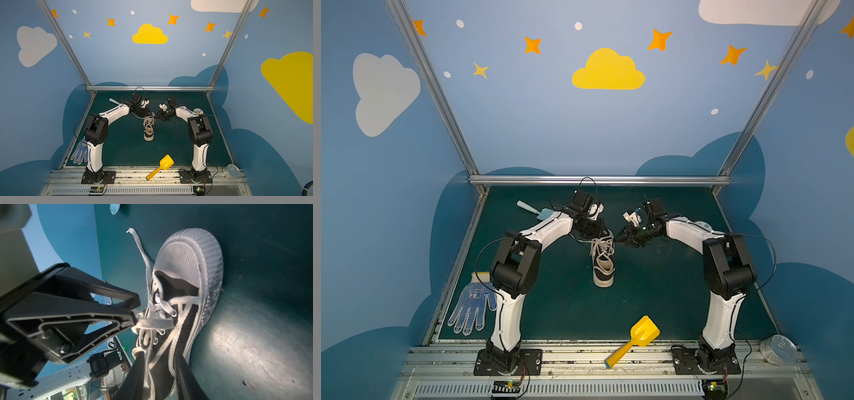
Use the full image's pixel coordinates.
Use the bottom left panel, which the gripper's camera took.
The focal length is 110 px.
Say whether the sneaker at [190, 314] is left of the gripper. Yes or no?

No

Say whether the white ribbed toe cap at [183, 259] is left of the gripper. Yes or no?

No

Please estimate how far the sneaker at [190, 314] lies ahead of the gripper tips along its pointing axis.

3.2 cm

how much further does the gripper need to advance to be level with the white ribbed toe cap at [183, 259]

5.2 cm

